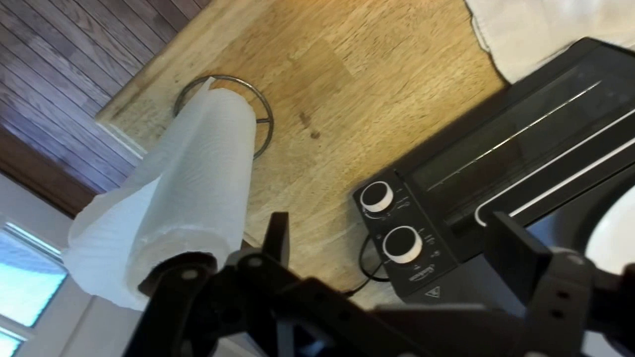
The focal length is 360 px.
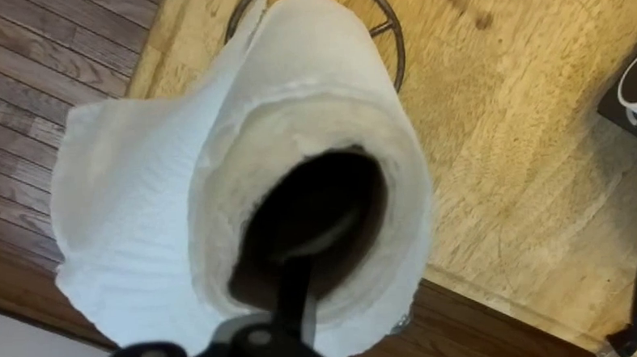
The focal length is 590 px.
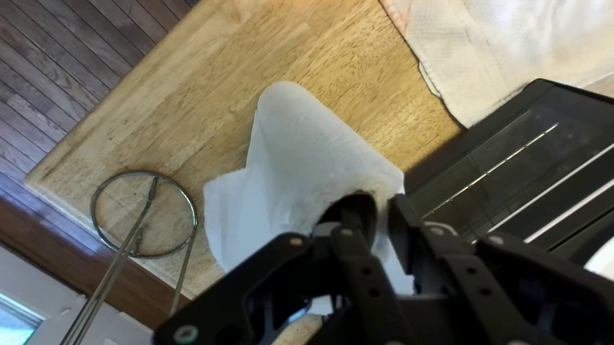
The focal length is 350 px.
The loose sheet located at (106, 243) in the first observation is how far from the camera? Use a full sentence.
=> The distance from the camera to the loose sheet located at (106, 243) in the first observation is 0.237 metres.
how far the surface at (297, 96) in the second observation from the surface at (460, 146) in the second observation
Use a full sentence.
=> The surface at (460, 146) in the second observation lies at a distance from the surface at (297, 96) in the second observation of about 0.317 metres.
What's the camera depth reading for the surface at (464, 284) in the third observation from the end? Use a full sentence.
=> The distance between the camera and the surface at (464, 284) in the third observation from the end comes out to 0.380 metres.
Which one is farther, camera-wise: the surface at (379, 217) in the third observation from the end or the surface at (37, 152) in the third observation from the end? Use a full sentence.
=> Of the surface at (379, 217) in the third observation from the end and the surface at (37, 152) in the third observation from the end, the more distant from the viewpoint is the surface at (37, 152) in the third observation from the end.
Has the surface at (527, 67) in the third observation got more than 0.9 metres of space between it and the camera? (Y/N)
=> N
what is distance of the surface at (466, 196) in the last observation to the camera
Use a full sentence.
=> The distance between the camera and the surface at (466, 196) in the last observation comes out to 0.382 metres.
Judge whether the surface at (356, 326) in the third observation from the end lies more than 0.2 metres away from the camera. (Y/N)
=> N
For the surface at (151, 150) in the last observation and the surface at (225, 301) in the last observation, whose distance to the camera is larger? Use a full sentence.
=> Of the surface at (151, 150) in the last observation and the surface at (225, 301) in the last observation, the one farther from the camera is the surface at (151, 150) in the last observation.
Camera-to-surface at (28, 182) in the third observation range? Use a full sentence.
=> Looking through the camera, the surface at (28, 182) in the third observation is about 0.415 metres away.
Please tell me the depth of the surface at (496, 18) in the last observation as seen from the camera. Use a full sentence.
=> Relative to the camera, the surface at (496, 18) in the last observation sits at a depth of 0.405 metres.
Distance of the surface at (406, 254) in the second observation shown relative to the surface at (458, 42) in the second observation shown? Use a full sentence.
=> The vector from the surface at (458, 42) in the second observation shown to the surface at (406, 254) in the second observation shown has a length of 0.290 metres.
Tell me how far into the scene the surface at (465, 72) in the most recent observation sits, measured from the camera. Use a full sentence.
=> From where the picture was taken, the surface at (465, 72) in the most recent observation is about 0.426 metres away.
